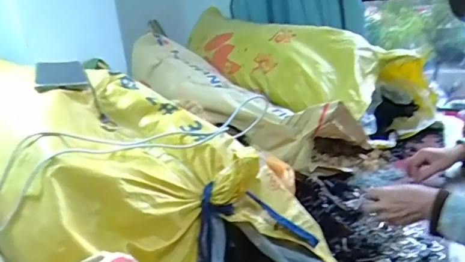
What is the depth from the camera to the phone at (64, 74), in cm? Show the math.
Edges: (35, 75), (84, 73)
True span across the line of sight ≈ 8.3 cm
Span in pixels = sqrt((84 - 35)^2 + (75 - 73)^2) = 49 px
Focal length ≈ 420 px
Depth = focal length * true span / span in pixels = 420 * 8.3 / 49 = 71.1 cm
